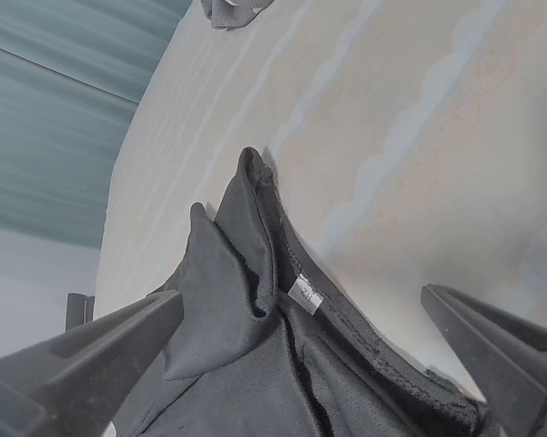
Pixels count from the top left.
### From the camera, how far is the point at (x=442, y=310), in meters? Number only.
0.076

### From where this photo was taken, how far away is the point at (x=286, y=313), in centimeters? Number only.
13.6

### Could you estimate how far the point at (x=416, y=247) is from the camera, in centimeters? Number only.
9.7

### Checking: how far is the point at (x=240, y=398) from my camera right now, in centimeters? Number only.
15.2

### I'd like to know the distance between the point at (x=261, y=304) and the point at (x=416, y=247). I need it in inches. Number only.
3.2

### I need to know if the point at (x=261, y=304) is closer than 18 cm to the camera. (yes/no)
yes

